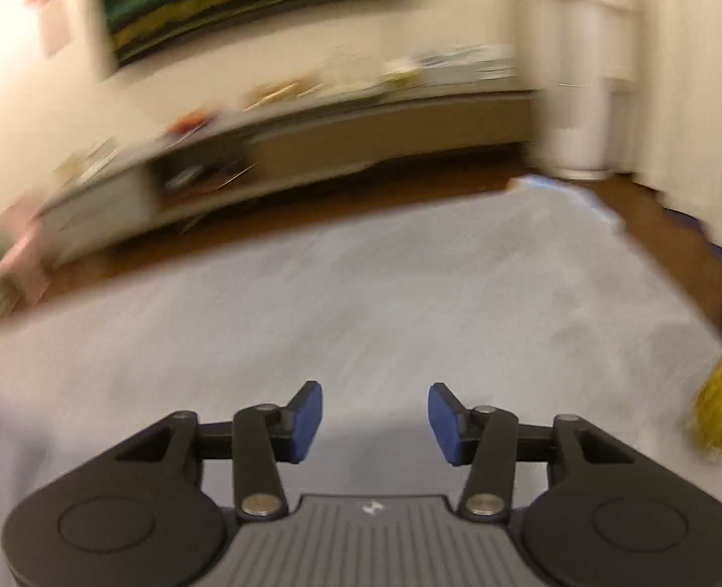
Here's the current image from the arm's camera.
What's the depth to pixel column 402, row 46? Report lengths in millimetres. 1480 millimetres.
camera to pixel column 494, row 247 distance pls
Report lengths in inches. 16.8 inches.
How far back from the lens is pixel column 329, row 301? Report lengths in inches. 15.7 inches.
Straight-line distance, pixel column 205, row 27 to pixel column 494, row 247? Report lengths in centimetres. 158.5 centimetres.
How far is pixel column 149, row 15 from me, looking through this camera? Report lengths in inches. 44.1 inches.
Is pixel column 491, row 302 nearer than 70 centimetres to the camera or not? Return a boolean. True
